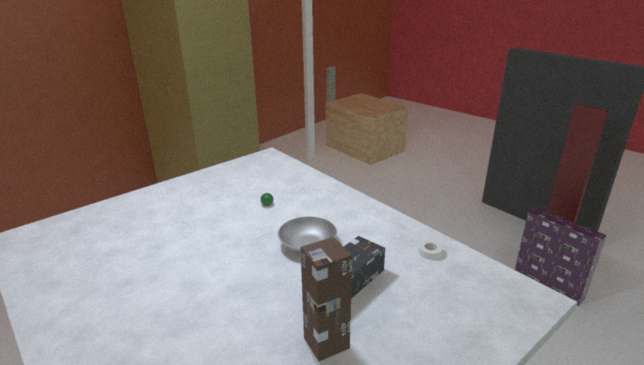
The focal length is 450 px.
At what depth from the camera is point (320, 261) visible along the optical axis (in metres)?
0.750

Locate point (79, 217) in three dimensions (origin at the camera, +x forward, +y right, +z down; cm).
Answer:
(130.4, -70.5, 10.3)

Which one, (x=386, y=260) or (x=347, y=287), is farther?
(x=386, y=260)

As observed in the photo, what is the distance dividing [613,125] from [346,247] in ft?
6.296

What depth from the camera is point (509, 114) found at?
2675 millimetres

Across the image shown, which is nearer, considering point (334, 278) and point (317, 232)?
point (334, 278)

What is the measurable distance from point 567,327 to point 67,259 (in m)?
2.010

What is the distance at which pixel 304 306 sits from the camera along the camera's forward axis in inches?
32.99

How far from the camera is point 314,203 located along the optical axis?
136.4cm

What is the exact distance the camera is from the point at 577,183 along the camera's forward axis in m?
2.187

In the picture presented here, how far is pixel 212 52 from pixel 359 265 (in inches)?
68.21

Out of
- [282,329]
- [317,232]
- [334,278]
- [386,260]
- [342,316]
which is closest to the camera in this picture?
[334,278]

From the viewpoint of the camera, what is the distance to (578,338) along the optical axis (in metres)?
1.958

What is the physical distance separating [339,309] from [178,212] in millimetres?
704

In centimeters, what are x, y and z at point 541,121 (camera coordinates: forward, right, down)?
(253.7, 124.3, -34.6)

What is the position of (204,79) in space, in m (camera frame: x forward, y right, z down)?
(2.365, -0.619, -0.543)

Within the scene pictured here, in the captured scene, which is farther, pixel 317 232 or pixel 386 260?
pixel 317 232

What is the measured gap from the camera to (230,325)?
0.923 metres

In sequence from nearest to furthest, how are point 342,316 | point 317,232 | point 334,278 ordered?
point 334,278 → point 342,316 → point 317,232

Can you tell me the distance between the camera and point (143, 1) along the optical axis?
2.414 m

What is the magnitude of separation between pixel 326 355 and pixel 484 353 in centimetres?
30.0

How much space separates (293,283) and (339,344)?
0.747 feet

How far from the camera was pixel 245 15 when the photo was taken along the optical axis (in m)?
2.392
